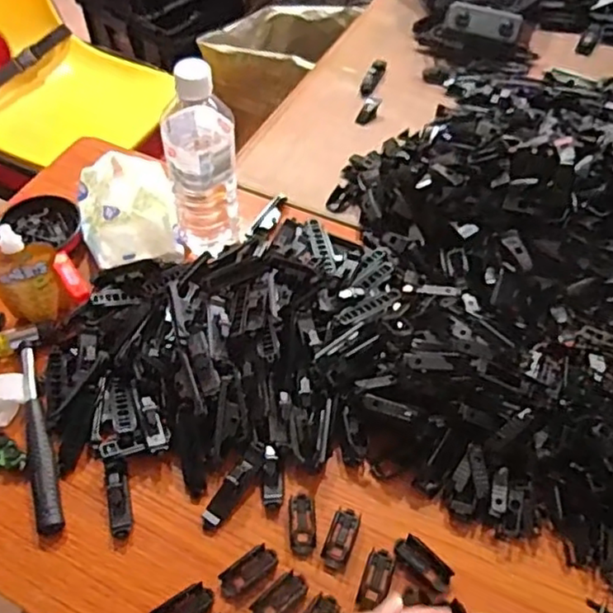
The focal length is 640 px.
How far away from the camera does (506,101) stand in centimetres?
85.1

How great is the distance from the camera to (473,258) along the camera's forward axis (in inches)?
26.41

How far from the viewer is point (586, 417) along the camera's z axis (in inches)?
20.56

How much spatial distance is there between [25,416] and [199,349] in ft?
0.586

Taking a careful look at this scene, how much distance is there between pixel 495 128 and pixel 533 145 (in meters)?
0.065

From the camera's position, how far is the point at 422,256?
0.699 metres

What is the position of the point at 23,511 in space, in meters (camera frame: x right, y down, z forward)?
(-0.245, 0.178, 0.522)

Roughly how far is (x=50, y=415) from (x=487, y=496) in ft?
1.283

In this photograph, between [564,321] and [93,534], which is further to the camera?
[564,321]

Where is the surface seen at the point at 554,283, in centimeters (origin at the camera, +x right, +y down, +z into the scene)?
(24.9, -2.1, 66.7)

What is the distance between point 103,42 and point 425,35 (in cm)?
124.0

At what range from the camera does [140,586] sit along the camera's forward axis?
0.488 m

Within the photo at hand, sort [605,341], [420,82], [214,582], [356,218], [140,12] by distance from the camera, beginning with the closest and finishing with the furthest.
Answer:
[214,582] < [605,341] < [356,218] < [420,82] < [140,12]

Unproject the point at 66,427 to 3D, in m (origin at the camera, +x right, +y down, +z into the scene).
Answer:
(-0.219, 0.111, 0.559)

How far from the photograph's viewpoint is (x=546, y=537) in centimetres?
51.9

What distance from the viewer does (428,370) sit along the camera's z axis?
1.790ft

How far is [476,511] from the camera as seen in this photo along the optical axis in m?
0.522

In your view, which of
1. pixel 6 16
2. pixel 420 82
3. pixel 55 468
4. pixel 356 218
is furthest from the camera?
pixel 6 16

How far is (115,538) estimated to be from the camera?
1.672ft

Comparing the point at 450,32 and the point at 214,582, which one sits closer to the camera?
the point at 214,582

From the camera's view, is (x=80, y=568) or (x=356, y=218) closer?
(x=80, y=568)

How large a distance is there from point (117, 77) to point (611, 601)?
1.341 metres

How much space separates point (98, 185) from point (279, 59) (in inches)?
23.48
